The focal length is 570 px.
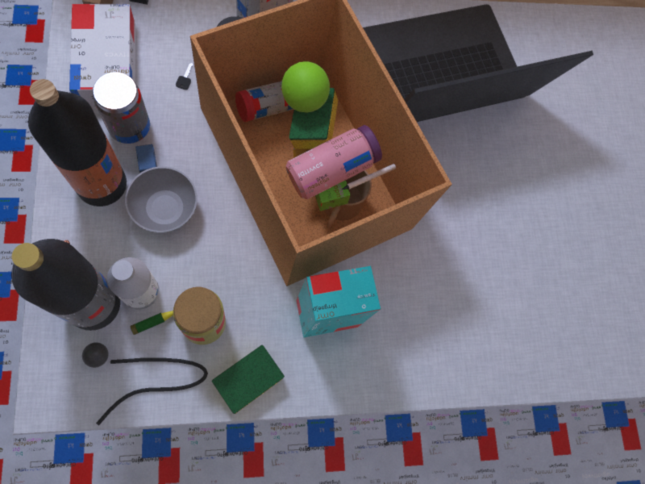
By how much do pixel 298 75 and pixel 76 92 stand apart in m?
0.42

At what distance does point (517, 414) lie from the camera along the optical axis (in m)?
1.71

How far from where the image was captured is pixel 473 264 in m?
1.07

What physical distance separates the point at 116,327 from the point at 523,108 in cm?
89.3

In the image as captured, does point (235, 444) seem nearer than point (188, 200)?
No

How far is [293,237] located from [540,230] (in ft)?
1.80

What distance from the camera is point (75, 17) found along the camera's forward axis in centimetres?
104.8

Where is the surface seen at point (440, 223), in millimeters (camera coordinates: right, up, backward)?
(223, 34, -1085)

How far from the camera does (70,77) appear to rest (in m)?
1.01

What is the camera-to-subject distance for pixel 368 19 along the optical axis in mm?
1197

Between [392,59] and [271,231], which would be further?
[392,59]

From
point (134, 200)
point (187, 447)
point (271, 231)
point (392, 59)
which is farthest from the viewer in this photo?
point (187, 447)

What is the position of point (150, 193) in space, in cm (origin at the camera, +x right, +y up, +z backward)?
(-30.6, 8.7, -102.2)

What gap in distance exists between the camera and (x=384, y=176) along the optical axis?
1.08m

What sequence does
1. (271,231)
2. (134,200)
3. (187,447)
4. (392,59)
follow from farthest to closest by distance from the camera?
(187,447)
(392,59)
(134,200)
(271,231)

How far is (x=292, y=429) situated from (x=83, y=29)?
3.722 feet

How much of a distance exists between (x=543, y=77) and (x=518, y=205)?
0.790 feet

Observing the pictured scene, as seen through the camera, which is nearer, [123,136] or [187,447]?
[123,136]

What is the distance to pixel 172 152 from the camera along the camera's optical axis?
105.8 cm

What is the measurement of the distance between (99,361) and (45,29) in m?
1.42

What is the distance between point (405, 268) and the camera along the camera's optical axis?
105.1cm

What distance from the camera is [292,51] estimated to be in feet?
3.42

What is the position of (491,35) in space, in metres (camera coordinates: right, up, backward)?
(0.356, 0.436, -1.211)
